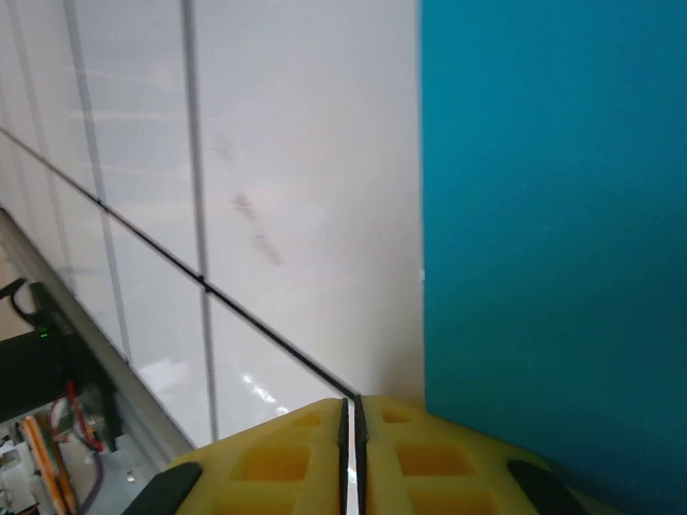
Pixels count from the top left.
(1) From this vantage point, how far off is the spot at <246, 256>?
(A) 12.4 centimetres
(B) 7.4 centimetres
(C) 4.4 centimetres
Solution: A
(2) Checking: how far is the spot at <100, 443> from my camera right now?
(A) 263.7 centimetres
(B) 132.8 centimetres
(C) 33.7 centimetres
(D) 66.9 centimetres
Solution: C
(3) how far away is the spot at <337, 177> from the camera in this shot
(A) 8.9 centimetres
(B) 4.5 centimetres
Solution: A
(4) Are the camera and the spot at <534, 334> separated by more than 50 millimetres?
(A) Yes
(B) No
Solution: A
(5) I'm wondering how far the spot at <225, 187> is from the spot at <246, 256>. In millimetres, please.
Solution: 21 millimetres
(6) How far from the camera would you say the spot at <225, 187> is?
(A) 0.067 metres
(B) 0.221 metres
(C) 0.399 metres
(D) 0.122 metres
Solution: D
